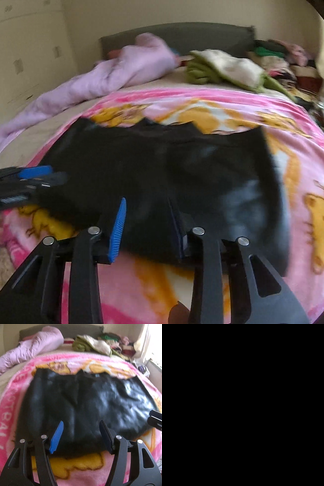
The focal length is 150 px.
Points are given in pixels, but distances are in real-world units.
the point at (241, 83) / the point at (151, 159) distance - 30.1 inches.
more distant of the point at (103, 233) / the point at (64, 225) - The point at (64, 225).
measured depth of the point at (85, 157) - 10.8 inches.
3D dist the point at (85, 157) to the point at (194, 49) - 75.0 inches.
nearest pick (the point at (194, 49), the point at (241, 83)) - The point at (241, 83).
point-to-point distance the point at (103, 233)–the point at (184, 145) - 8.2 inches.
